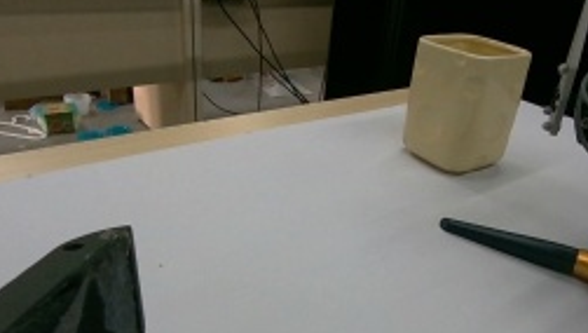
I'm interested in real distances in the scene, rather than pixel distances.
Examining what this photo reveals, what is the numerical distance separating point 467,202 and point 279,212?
0.537ft

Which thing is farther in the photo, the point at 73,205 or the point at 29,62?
the point at 29,62

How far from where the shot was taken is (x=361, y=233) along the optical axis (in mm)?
391

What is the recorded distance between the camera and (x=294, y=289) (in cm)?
35.2

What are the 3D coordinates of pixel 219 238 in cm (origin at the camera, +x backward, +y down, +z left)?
(-43.8, 6.2, 6.3)

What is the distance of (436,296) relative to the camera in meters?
0.304

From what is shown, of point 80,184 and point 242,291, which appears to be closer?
point 242,291

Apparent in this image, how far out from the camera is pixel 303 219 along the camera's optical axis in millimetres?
436

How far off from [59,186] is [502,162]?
0.388 metres

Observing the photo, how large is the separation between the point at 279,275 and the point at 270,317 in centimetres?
4.6

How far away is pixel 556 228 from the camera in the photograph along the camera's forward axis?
0.328m

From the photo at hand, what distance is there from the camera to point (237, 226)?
0.449m

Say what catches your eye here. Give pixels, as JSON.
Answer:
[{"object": "brush handle", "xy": [514, 247]}]

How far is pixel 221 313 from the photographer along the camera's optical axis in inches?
13.61

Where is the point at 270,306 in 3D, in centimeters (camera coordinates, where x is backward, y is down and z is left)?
(-34.1, 9.5, 1.6)

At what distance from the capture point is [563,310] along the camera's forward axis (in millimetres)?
265

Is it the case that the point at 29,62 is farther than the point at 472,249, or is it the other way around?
the point at 29,62

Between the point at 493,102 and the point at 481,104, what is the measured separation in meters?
0.010
